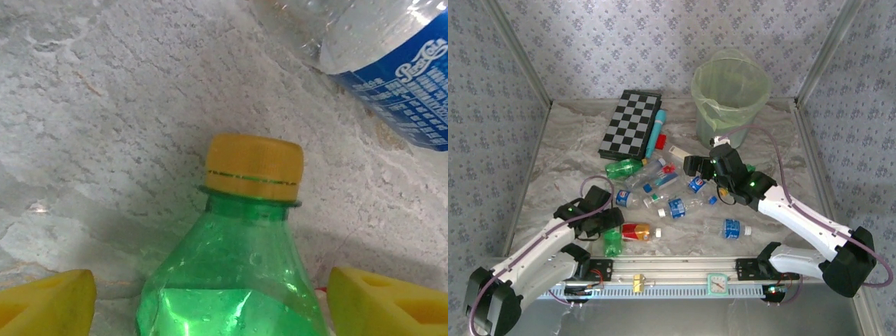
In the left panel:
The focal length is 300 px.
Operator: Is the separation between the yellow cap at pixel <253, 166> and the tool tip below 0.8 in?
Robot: nope
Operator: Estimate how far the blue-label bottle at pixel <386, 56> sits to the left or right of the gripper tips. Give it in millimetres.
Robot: right by 42 mm
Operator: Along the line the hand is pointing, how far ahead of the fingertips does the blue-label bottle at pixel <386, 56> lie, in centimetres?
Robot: 0.9 cm
